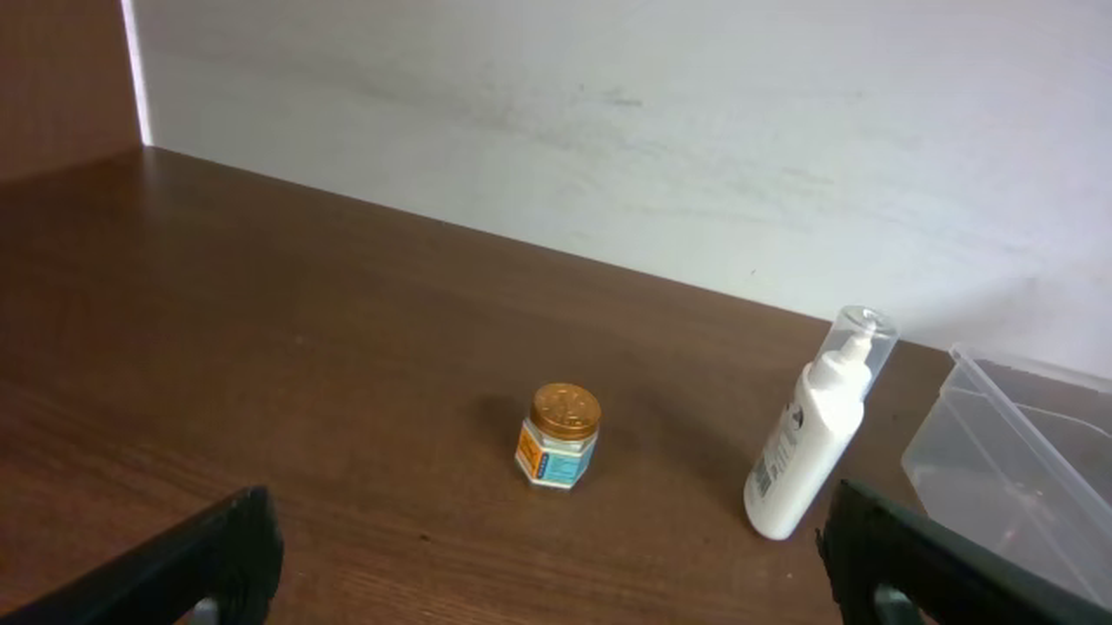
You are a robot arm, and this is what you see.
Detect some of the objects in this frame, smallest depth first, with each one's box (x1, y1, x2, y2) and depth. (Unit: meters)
- white pump bottle: [744, 307, 895, 540]; 0.286 m
- small jar: [516, 384, 601, 490]; 0.302 m
- clear plastic bin: [902, 345, 1112, 608]; 0.304 m

